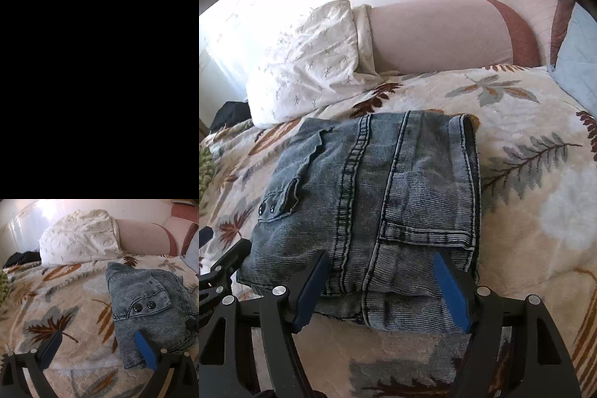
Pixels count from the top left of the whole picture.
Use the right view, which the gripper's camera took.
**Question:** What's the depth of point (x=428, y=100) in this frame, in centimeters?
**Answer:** ~26.6 centimeters

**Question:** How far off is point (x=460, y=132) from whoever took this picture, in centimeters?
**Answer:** ~16.2 centimeters

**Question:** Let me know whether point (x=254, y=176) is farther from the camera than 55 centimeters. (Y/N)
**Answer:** N

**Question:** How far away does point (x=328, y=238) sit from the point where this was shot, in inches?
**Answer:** ~4.6 inches

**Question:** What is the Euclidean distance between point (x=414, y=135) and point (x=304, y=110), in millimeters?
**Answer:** ~339 millimeters

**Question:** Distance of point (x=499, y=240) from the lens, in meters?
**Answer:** ~0.135 meters

